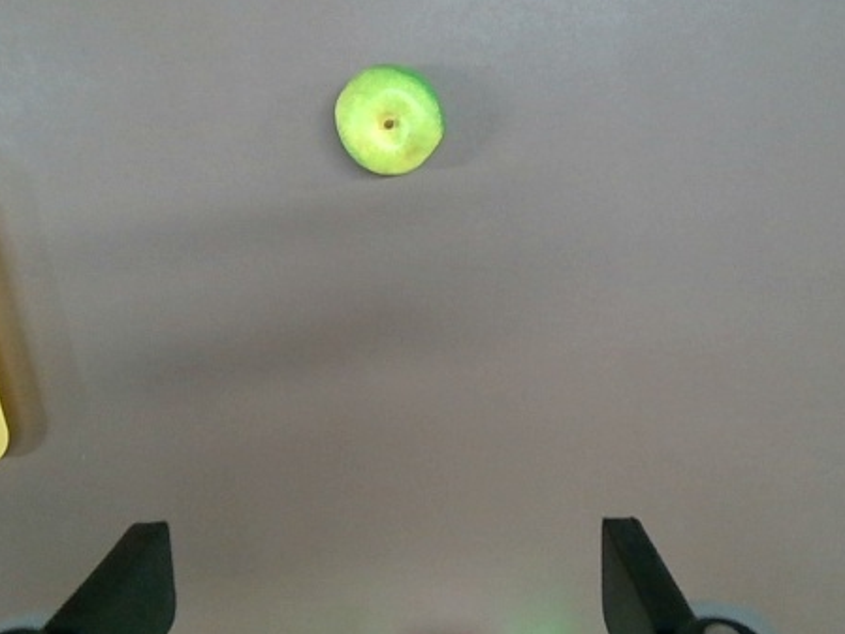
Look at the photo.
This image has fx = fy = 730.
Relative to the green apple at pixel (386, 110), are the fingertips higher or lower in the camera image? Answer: lower
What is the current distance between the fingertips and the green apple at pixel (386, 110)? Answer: roughly 39.8 cm
